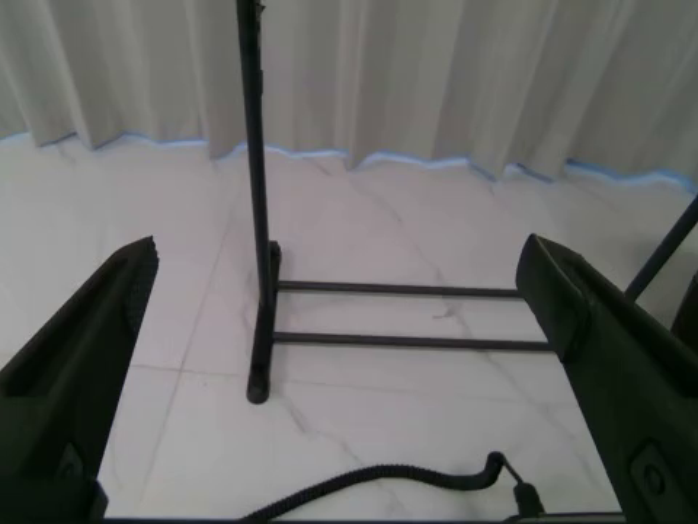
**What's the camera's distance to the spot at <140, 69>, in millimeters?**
Approx. 1271mm.

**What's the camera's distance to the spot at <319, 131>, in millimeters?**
Approx. 1403mm.

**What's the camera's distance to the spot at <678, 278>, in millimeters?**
Approx. 1191mm.

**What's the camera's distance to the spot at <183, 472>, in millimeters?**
Approx. 731mm.

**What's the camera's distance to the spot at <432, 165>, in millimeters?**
Approx. 1458mm.

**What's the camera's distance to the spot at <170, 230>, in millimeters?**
Approx. 1139mm.

